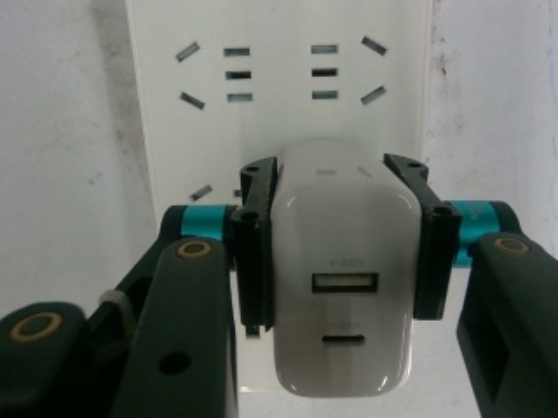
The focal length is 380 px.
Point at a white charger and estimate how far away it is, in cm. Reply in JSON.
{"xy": [344, 206], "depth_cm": 7.9}
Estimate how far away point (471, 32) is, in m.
0.13
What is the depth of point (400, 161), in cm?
11.4
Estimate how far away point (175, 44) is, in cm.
10.9
